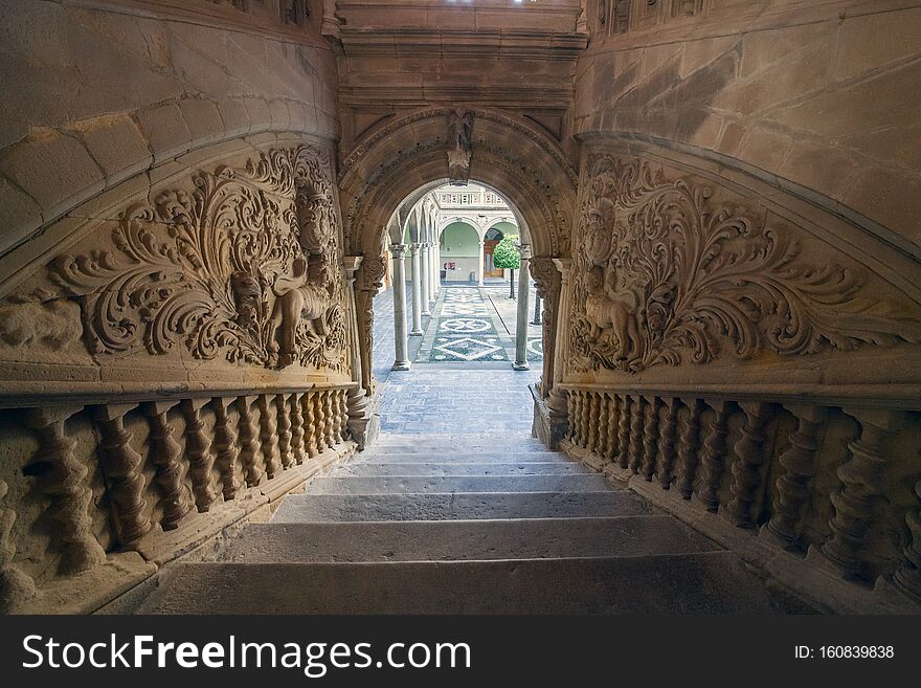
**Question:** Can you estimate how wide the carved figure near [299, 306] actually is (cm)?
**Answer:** Approx. 53 cm.

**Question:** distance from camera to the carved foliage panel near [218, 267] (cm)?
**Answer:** Approx. 361 cm.

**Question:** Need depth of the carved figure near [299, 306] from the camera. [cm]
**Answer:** Approx. 451 cm.

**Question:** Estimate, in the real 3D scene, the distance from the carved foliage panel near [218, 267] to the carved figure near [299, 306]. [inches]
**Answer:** Approx. 38 in.

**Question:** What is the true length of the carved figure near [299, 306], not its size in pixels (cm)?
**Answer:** Approx. 105 cm.

